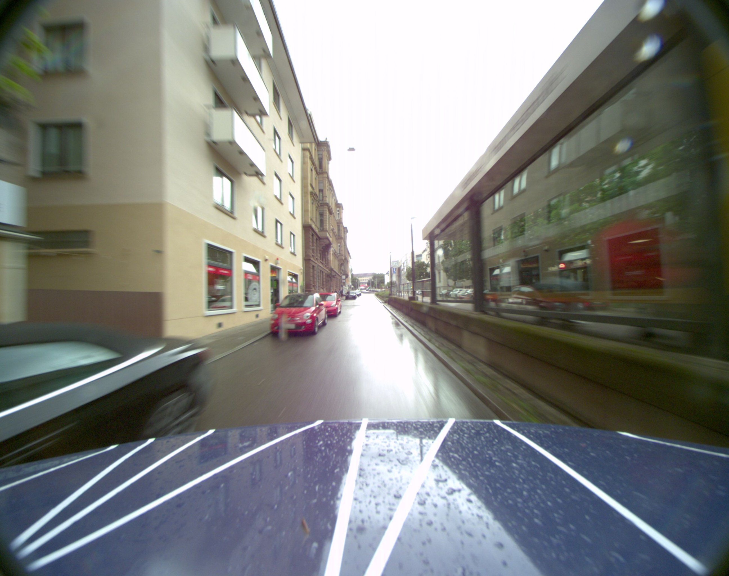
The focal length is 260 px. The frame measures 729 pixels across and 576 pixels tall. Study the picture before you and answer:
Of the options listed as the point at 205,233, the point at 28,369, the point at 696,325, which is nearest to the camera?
the point at 28,369

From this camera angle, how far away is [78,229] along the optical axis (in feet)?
22.7

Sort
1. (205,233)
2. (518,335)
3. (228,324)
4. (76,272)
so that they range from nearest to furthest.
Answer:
(518,335) → (76,272) → (205,233) → (228,324)

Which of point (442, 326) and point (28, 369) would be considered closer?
point (28, 369)

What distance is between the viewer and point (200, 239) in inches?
337

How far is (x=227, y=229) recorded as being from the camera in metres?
10.3

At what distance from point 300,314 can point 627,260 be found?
27.0 ft

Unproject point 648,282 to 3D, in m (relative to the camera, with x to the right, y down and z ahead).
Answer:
(2.35, -0.07, 2.14)

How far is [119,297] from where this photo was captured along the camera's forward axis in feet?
22.7

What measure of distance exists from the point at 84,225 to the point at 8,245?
3.96m

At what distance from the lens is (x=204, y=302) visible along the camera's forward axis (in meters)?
8.68

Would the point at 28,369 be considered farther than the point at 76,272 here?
No

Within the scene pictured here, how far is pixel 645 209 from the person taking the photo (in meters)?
2.09

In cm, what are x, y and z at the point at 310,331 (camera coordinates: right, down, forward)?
(-188, 139, 874)

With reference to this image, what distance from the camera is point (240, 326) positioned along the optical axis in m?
11.1

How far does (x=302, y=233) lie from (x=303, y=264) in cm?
308

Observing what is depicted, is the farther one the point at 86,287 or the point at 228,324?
the point at 228,324

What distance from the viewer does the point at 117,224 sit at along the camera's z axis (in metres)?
6.96

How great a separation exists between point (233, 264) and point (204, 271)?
74.9 inches

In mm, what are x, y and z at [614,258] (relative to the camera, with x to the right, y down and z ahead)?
(2270, -292, 2338)

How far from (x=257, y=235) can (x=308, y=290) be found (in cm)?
1246

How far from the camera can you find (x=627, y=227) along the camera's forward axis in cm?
227

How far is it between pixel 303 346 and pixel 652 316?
24.2 ft
